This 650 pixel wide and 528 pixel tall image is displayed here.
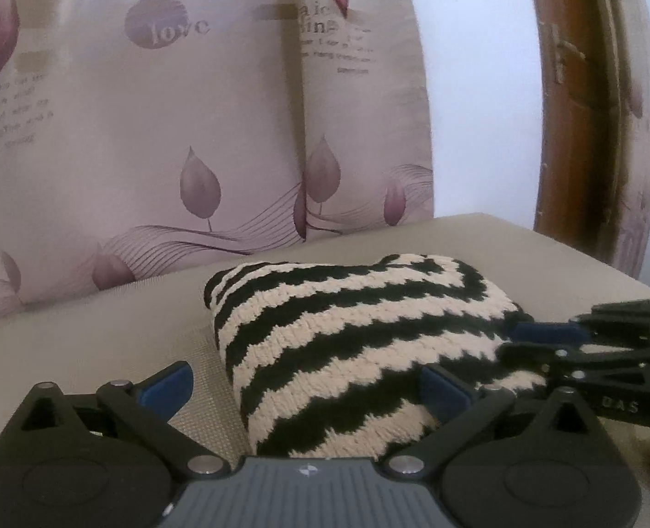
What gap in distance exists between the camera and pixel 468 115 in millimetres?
577

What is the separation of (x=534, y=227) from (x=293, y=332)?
2.749 feet

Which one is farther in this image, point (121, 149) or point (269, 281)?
point (121, 149)

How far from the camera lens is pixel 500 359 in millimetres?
183

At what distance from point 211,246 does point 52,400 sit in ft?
1.341

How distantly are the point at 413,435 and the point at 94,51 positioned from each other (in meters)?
0.490

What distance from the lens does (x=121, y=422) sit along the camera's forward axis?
2.66 inches

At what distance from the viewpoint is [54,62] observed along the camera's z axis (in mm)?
256

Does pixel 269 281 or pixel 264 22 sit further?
pixel 264 22

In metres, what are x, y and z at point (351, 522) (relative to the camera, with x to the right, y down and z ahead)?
(0.005, 0.042, 0.044)

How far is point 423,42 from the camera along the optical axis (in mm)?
489

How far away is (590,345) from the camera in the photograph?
0.160m

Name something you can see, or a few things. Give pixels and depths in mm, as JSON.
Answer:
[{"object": "black-and-cream zigzag-striped knitted garment", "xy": [357, 339], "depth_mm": 179}, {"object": "white wall", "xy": [471, 92], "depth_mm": 563}, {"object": "beige woven seat cushion", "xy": [81, 344], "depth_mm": 262}]

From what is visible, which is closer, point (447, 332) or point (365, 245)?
point (447, 332)

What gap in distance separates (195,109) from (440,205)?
0.458 m

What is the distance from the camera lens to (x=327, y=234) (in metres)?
0.525

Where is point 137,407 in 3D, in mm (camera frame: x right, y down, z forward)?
(-49, 37, 74)

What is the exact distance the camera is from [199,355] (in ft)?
0.828
